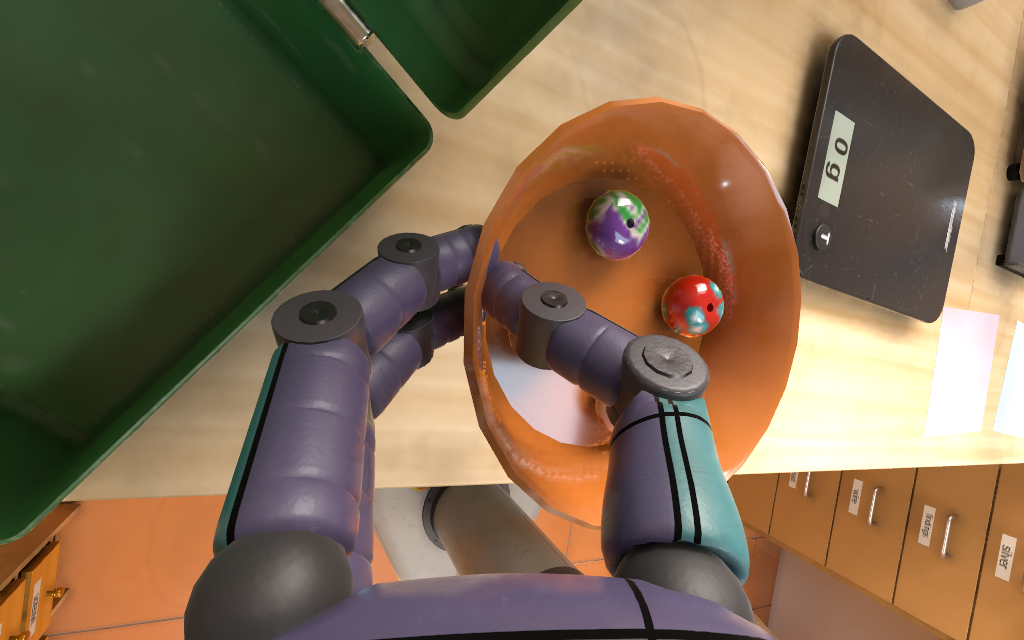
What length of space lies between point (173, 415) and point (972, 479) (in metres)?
1.41

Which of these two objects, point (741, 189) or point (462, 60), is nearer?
point (741, 189)

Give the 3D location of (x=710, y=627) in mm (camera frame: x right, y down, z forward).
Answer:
(16, 24, 35)

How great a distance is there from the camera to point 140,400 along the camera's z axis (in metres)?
0.15

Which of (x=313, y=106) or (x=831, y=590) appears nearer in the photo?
(x=313, y=106)

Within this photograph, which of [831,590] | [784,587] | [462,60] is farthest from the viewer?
[784,587]

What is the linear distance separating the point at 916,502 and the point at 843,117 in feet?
3.86

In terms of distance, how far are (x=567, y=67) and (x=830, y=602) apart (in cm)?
217.4

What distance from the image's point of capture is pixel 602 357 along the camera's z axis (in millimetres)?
71

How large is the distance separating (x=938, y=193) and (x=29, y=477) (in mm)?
573

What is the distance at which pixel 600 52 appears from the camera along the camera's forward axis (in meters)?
0.23

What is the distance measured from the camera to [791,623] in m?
1.74

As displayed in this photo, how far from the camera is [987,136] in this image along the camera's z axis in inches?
16.89

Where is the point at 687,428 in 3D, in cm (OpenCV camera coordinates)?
(2.3, 1.4, 5.8)

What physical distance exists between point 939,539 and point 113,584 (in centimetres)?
175.9

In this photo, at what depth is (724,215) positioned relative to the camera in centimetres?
12.2

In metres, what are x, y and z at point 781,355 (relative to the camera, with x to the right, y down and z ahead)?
(0.076, 0.010, 0.123)

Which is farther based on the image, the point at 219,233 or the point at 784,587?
the point at 784,587

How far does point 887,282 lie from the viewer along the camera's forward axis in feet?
1.12

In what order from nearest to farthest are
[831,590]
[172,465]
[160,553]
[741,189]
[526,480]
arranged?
[526,480] < [741,189] < [172,465] < [160,553] < [831,590]

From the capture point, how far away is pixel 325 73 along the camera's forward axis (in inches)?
6.32

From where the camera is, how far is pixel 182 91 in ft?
0.52

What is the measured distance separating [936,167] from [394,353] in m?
0.48
